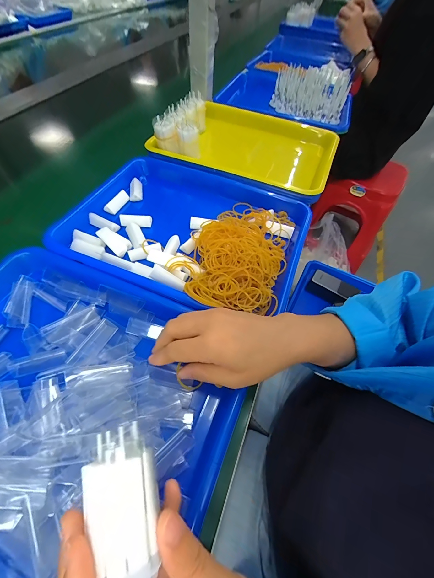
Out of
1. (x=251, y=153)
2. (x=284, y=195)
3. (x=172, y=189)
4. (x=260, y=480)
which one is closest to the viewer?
(x=260, y=480)

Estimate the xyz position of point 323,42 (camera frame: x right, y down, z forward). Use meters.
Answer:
(0.641, -1.486, 1.465)

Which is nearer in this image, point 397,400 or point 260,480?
point 397,400

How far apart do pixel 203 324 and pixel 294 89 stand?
733 mm

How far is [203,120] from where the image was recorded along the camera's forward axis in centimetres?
51.3

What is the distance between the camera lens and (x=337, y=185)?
1.071m

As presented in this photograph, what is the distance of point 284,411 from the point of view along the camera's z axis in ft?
1.255

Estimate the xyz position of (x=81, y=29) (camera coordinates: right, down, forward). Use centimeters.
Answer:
(-66.7, -127.4, 119.3)

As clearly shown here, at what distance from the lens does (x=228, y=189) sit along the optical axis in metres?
0.421

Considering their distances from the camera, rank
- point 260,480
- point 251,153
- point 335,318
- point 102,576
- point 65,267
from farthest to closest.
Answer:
point 251,153, point 260,480, point 65,267, point 335,318, point 102,576

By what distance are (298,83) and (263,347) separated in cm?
74.9

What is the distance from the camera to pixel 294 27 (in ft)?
4.320

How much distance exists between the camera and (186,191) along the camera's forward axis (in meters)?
0.452

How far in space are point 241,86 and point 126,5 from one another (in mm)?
1260

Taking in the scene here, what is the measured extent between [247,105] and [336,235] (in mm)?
568

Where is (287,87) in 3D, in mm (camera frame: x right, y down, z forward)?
(187, -538, 647)

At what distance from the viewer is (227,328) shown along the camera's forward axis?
0.216 metres

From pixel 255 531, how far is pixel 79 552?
0.280 m

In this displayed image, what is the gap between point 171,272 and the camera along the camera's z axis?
31.2 cm

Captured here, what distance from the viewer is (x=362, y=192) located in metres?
1.071

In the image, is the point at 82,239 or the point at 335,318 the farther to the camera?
the point at 82,239

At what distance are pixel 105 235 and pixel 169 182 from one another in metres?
0.179

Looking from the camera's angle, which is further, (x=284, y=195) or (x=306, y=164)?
(x=306, y=164)
